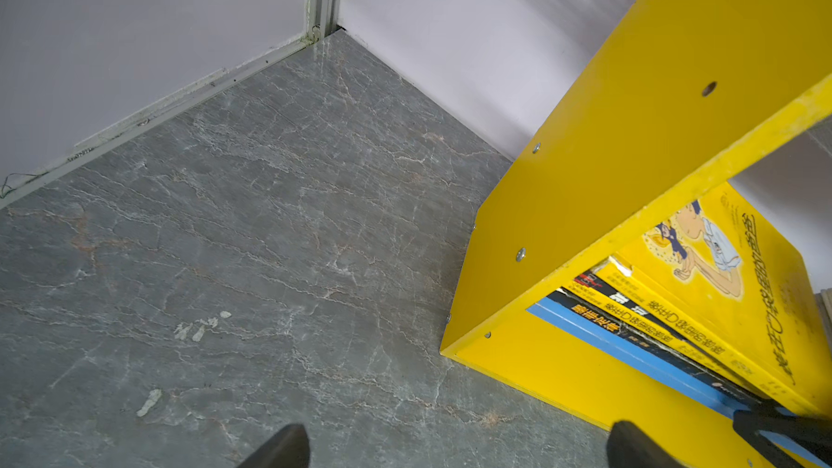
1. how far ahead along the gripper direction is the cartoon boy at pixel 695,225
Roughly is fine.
15 cm
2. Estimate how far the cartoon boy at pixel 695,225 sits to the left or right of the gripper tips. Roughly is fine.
18 cm to the right
